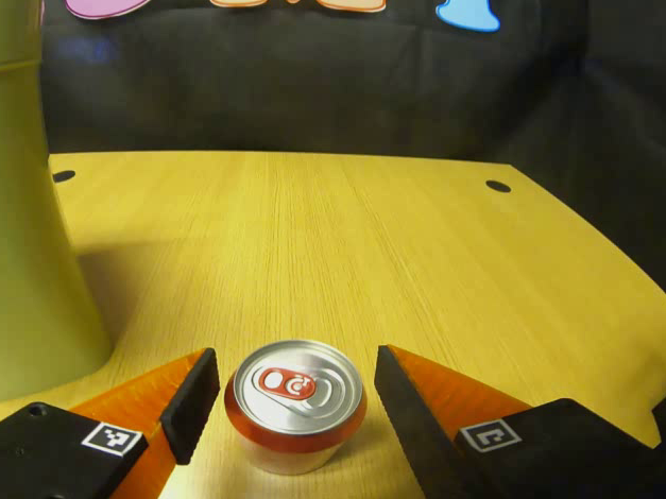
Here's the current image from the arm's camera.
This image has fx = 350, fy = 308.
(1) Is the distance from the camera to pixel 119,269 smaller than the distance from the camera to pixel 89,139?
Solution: yes
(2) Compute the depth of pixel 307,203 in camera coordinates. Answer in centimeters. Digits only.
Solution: 43.9
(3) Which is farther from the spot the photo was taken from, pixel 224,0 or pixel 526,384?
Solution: pixel 224,0
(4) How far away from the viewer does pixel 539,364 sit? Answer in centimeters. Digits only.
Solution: 24.3
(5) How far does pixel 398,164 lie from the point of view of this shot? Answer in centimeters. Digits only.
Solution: 60.4
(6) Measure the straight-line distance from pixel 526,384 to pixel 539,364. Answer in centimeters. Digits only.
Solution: 3.0
